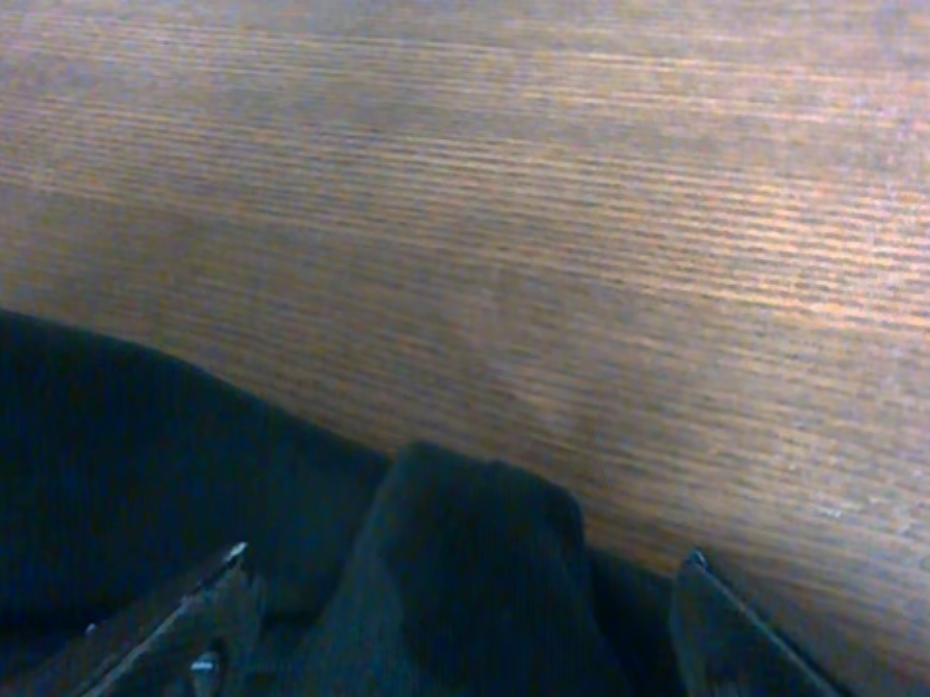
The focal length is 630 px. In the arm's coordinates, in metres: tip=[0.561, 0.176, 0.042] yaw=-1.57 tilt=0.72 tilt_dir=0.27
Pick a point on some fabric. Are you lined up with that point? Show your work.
Fabric: pixel (66, 463)
Where the gripper would land if lowered straight down: (483, 568)
Error right in the image ~ -0.083 m
Error up in the image ~ 0.018 m
Image right, in the arm's axes = (cos(yaw), sin(yaw)) = (cos(-1.57), sin(-1.57)) = (0.001, -1.000)
Image up, in the arm's axes = (-sin(yaw), cos(yaw)) = (1.000, 0.001)
Move = error right * image right + error up * image up = -0.083 * (0.001, -1.000) + 0.018 * (1.000, 0.001) = (0.018, 0.083) m
New position = tip + move = (0.561, 0.176) + (0.018, 0.083) = (0.579, 0.259) m
Distance to move = sqrt(0.018**2 + 0.083**2) = 0.085 m
Lined up (within 0.02 m)? 0.085 >= 0.02, so no
